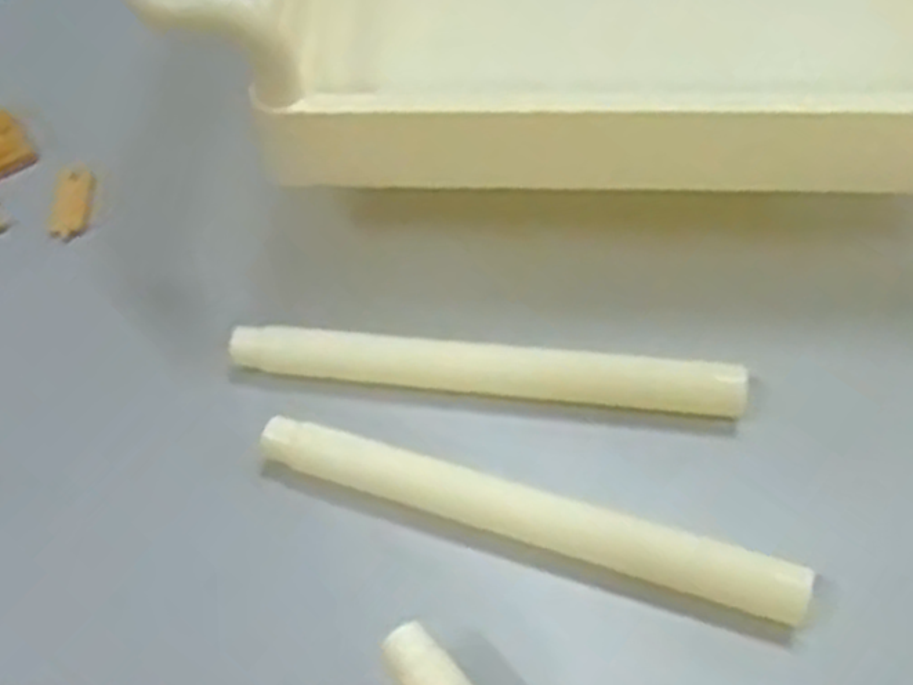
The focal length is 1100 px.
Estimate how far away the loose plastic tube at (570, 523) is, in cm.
61.7
